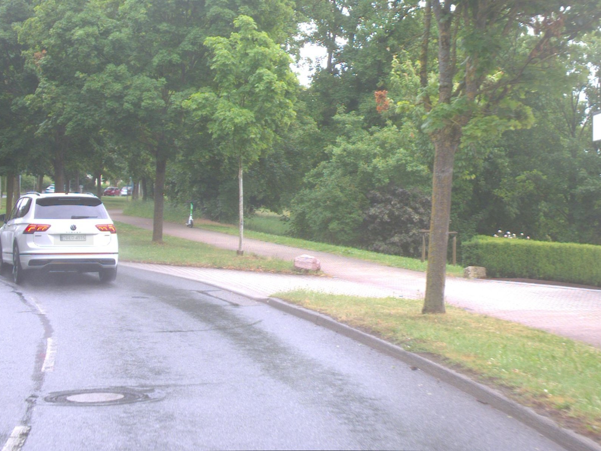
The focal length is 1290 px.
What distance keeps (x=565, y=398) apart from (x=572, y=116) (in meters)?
61.8

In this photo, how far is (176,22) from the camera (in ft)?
114

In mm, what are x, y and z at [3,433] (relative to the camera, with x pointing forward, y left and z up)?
(8519, 1963, -1364)

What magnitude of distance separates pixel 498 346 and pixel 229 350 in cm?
274

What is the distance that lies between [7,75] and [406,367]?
3608cm

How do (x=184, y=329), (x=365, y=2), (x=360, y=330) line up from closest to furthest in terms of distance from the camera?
(x=360, y=330) → (x=184, y=329) → (x=365, y=2)

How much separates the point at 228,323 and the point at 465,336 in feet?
12.3

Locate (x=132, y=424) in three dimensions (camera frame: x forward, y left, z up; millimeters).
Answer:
(8942, 1170, -1369)

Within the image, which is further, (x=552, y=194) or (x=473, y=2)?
(x=552, y=194)

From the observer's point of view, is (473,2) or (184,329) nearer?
(184,329)

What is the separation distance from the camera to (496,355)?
11.2 meters

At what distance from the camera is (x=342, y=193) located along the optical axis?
5251 centimetres

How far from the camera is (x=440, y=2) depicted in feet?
46.2

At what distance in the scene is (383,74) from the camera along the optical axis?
6010cm

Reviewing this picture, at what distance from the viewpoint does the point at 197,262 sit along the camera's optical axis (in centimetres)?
2994

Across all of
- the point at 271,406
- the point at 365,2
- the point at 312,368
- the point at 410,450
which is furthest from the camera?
the point at 365,2

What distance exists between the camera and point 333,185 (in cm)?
5305

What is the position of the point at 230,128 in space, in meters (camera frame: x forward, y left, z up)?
(31.58, 1.71, 2.37)

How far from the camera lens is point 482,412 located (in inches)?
374

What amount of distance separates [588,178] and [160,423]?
191ft

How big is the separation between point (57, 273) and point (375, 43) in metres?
41.6

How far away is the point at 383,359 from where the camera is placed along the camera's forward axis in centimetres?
1240

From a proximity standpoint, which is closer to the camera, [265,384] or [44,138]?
[265,384]
